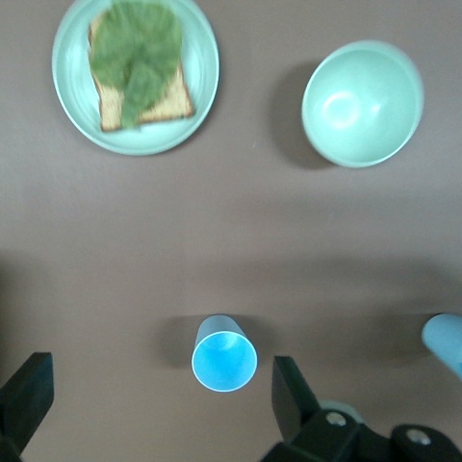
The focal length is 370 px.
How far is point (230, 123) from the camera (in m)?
0.478
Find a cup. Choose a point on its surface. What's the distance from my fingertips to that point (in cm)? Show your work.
Where the fingertips would meet: pixel (163, 376), depth ≈ 16.4 cm
Cup: pixel (223, 355), depth ≈ 50.6 cm
Forward = object depth − fingertip depth = 50.6 − 16.4 = 34.2 cm
Right of the fingertips ≈ 6.0 cm
Down from the fingertips ≈ 10.1 cm
Distance = √(forward² + right² + down²) = √(34.2² + 6.0² + 10.1²) = 36.2 cm
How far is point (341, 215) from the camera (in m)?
0.497
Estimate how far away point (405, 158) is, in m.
0.485
